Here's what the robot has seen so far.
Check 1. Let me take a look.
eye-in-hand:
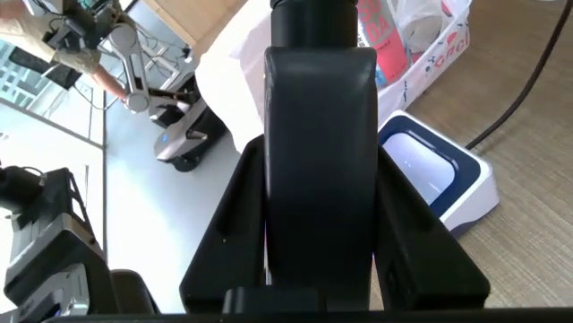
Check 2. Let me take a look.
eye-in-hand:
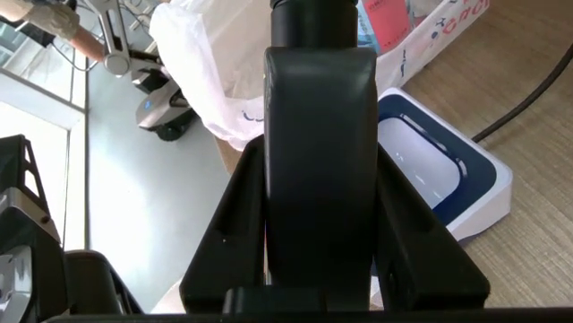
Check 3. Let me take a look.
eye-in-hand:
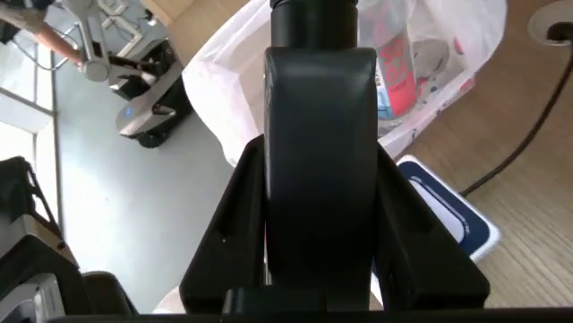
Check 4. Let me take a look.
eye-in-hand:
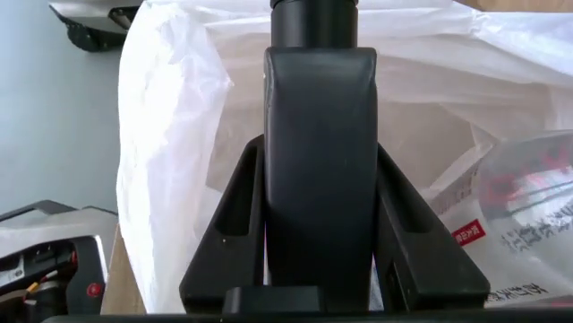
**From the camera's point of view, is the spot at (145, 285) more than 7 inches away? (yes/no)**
no

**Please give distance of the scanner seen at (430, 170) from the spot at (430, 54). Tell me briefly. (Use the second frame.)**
4.7 inches

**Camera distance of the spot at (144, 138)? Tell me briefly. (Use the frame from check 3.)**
Its depth is about 58.8 inches.

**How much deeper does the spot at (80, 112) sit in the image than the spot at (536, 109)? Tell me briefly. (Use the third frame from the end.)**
Looks like 83.0 inches.

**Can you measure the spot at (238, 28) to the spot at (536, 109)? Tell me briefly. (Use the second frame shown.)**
They're about 13.6 inches apart.

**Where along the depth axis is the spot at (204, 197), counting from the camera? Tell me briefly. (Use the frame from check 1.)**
Roughly 58.7 inches from the viewpoint.

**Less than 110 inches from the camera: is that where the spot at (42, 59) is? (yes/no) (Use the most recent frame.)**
yes

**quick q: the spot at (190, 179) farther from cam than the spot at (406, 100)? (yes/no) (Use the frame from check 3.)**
yes

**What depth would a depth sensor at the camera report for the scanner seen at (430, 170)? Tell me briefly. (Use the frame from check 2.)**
I'd estimate 6.8 inches.

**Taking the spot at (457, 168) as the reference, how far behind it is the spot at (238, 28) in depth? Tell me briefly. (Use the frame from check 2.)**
Something like 9.4 inches.

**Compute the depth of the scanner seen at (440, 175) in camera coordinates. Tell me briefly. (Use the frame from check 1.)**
That's 8.6 inches.

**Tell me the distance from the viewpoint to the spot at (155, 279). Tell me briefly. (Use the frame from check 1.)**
About 57.3 inches from the camera.

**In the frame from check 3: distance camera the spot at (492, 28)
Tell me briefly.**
Depth: 9.5 inches.

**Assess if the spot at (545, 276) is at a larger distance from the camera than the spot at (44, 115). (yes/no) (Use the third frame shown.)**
no

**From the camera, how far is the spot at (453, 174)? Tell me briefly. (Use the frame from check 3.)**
Somewhere near 12.0 inches.

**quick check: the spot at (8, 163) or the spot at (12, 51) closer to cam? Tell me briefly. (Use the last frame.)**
The spot at (8, 163).

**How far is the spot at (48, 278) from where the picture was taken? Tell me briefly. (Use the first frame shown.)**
18.1 inches.

